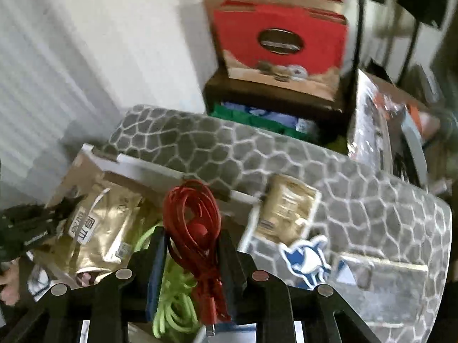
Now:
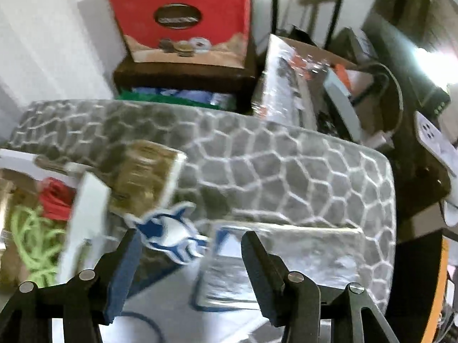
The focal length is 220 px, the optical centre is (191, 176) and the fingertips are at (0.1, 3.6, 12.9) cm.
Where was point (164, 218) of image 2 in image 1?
[306, 249]
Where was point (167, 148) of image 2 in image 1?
[308, 186]
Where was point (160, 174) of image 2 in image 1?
[303, 209]
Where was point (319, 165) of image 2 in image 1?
[407, 213]
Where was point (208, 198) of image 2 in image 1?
[333, 233]
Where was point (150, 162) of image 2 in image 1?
[296, 197]
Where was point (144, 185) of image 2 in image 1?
[290, 218]
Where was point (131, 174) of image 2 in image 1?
[279, 206]
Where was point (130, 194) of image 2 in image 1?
[276, 224]
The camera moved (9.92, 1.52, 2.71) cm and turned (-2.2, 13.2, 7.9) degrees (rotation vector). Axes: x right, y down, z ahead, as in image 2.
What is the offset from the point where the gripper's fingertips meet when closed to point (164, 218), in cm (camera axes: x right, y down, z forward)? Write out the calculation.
In image 1: (306, 249)
Lens distortion: too large to triangulate
Depth ≈ 18.5 cm
Right of the camera = (x − centre x) × depth ÷ focal length = (164 − 191) × 18.5 ÷ 220 = -2.3 cm
Down from the camera = (y − centre y) × depth ÷ focal length = (218 − 176) × 18.5 ÷ 220 = 3.5 cm
Offset = (right, down, depth) − fingertips = (-2.3, 3.5, 18.5) − (0.1, 3.6, 12.9) = (-2.4, -0.1, 5.6) cm
Between the fingers? no
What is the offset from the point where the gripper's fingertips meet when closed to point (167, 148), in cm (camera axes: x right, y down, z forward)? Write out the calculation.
In image 1: (308, 186)
Lens distortion: too large to triangulate
Depth ≈ 21.1 cm
Right of the camera = (x − centre x) × depth ÷ focal length = (167 − 191) × 21.1 ÷ 220 = -2.3 cm
Down from the camera = (y − centre y) × depth ÷ focal length = (148 − 176) × 21.1 ÷ 220 = -2.7 cm
Offset = (right, down, depth) − fingertips = (-2.3, -2.7, 21.1) − (0.1, 3.6, 12.9) = (-2.4, -6.3, 8.2) cm
Between the fingers? no
